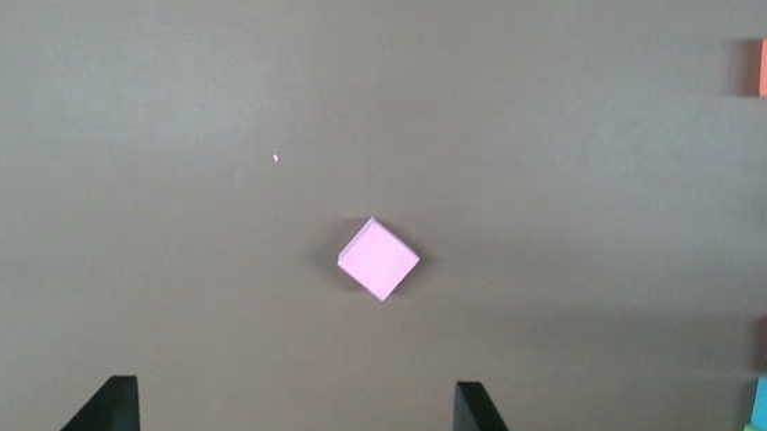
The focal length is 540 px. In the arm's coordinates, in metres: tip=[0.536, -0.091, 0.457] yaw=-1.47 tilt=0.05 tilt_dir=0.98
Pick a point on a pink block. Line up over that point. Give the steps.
Pink block: at (374, 258)
Spot straight below the gripper: (337, 236)
Gap right in the picture ≈ 0.040 m
Gap up in the picture ≈ -0.016 m
Picture right, in the arm's axes = (cos(yaw), sin(yaw)) = (cos(-1.47), sin(-1.47)) = (0.101, -0.995)
Picture up, in the arm's axes = (-sin(yaw), cos(yaw)) = (0.995, 0.101)
Move = gap right * picture right + gap up * picture up = 0.040 * (0.101, -0.995) + (-0.016) * (0.995, 0.101) = (-0.012, -0.041) m
Target = tip + move = (0.536, -0.091) + (-0.012, -0.041) = (0.524, -0.132) m
Length of the move = sqrt((-0.012)^2 + (-0.041)^2) = 0.043 m
Lined up before the move (within 0.02 m)? 0.043 >= 0.02, so no
